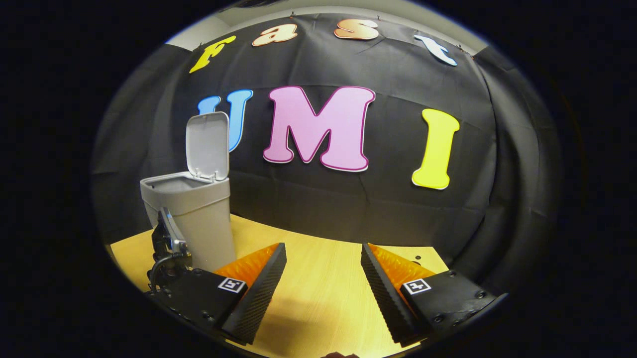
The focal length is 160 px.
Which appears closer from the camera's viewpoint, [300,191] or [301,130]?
[301,130]

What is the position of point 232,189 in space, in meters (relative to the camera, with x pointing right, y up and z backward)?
(-0.391, -0.030, -0.623)

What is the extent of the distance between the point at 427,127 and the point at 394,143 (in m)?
0.15

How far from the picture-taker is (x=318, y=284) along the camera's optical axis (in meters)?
0.37

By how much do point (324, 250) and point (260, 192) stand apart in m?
0.36

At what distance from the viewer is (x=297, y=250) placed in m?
0.53

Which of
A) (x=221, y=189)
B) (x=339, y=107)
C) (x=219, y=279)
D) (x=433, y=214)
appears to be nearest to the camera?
(x=219, y=279)

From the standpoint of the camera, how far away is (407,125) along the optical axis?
43.0cm

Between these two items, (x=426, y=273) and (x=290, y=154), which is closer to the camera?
(x=426, y=273)

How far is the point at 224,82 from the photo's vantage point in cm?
47.5

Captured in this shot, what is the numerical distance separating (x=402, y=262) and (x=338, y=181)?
429 mm

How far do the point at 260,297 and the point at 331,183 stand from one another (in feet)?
1.55

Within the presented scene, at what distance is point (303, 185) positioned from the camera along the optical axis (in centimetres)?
54.8

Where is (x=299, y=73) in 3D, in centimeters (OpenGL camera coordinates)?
(-7.6, 45.3, -43.7)

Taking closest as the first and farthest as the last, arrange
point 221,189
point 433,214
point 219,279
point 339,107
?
point 219,279 → point 221,189 → point 339,107 → point 433,214

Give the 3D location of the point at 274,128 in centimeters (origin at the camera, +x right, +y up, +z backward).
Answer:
(-15.8, 21.6, -50.2)

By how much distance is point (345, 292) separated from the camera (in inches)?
13.27

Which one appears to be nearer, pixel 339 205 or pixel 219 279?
pixel 219 279

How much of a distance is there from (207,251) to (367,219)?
52.4cm

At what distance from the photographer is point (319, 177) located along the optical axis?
0.53 metres

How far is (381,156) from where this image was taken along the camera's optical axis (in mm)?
471

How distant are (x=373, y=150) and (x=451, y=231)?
0.55 meters

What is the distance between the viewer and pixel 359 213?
21.50 inches
